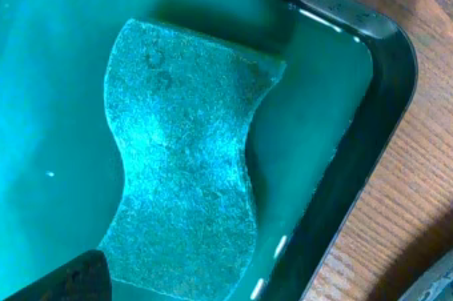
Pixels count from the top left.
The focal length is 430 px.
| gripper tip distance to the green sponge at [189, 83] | 10.3 cm |
